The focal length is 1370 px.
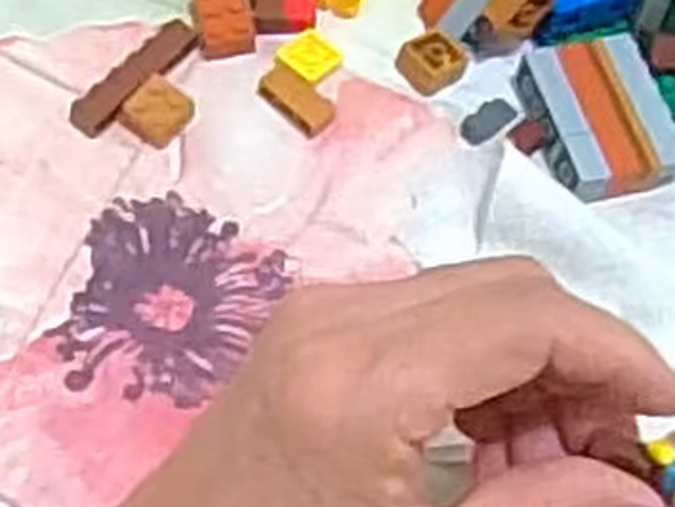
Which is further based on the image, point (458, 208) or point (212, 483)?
point (458, 208)

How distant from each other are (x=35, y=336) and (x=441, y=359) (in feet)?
0.502

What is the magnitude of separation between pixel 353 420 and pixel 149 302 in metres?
0.137

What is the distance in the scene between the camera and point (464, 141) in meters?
0.422

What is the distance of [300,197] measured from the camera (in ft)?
1.359

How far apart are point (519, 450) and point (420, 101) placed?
0.443 feet

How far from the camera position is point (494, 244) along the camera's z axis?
1.313 feet

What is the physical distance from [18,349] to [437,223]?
12.7cm

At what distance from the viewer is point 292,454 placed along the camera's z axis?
0.892ft

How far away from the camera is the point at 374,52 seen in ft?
1.439

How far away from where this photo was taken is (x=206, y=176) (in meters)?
0.414

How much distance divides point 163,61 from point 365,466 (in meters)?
0.190

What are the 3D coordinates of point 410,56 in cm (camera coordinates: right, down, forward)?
(2.3, -6.2, 43.2)

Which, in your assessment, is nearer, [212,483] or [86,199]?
[212,483]

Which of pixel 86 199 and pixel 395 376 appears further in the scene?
pixel 86 199

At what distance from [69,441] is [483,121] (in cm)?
15.9

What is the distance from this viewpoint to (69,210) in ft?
1.324

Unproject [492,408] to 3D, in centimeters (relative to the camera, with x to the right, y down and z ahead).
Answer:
(3.6, 3.6, 33.2)

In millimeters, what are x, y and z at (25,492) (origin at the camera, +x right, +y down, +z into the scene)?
(-84, 65, 371)

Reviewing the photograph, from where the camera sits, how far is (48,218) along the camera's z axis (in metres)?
0.401

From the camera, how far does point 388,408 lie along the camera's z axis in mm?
271
